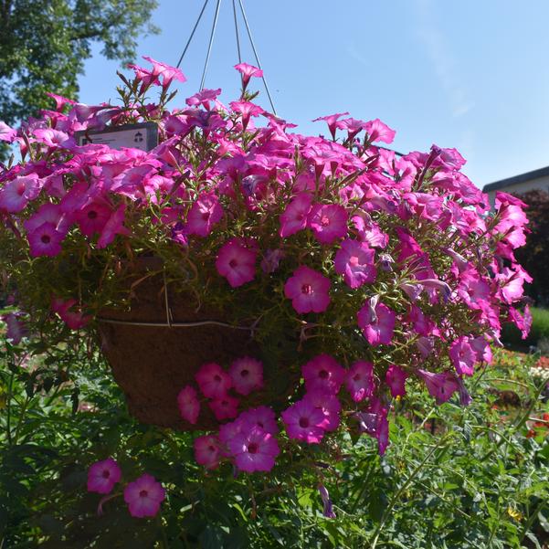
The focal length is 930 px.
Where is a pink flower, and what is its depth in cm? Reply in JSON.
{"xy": [254, 449], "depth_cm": 102.4}
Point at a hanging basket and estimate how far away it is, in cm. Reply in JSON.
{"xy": [167, 350], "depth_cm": 111.0}
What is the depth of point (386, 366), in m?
1.13
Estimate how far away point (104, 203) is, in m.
1.02
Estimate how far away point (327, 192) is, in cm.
101.7
